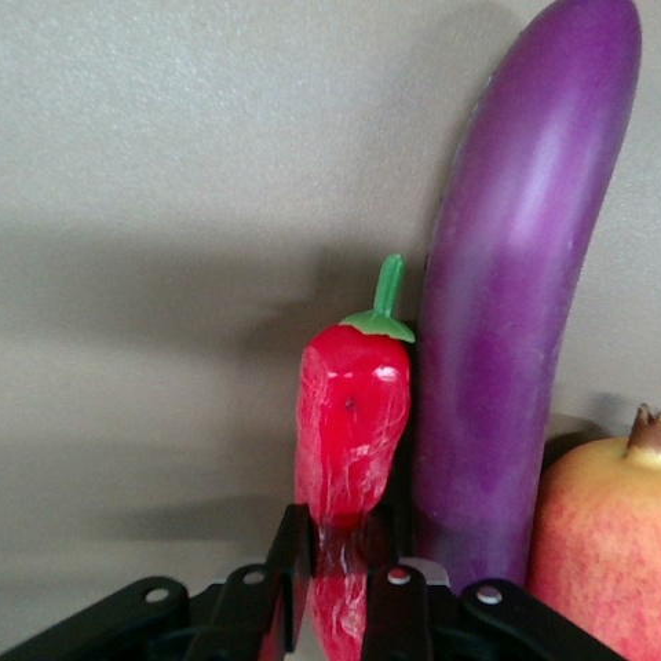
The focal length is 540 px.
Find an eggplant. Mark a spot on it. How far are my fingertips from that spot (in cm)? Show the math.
Where the fingertips would meet: at (338, 538), depth ≈ 16.4 cm
Eggplant: at (537, 152), depth ≈ 12.2 cm
Ahead = object depth - fingertip depth = 12.2 - 16.4 = -4.2 cm
Right of the fingertips ≈ 4.8 cm
Down from the fingertips ≈ -10.5 cm
Total distance = sqrt(ahead^2 + right^2 + down^2) = sqrt((-4.2)^2 + 4.8^2 + (-10.5)^2) = 12.3 cm
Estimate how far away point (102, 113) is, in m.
0.131
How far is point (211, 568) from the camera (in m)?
0.173
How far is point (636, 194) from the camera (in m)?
0.174
